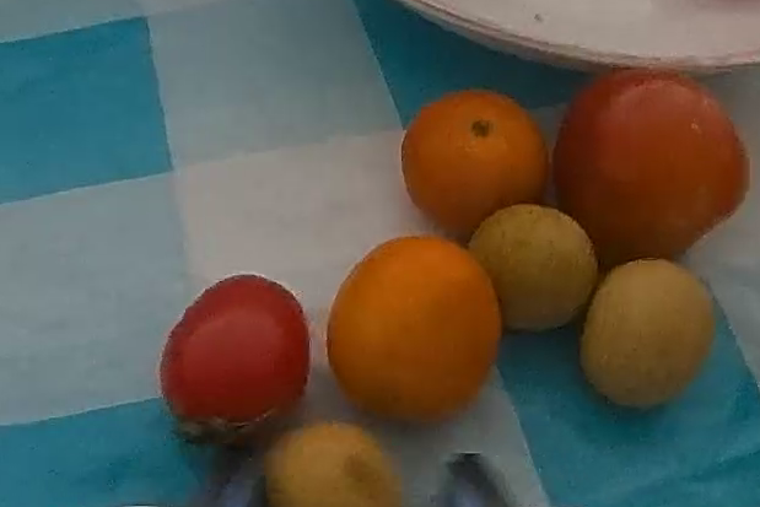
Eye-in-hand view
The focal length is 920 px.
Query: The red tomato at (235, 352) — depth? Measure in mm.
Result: 159
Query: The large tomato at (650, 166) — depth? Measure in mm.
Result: 179
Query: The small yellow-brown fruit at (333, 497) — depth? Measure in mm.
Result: 146
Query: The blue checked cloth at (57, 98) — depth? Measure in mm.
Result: 222
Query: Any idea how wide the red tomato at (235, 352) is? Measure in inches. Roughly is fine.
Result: 1
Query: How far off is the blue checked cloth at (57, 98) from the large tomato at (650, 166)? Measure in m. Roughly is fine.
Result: 0.14
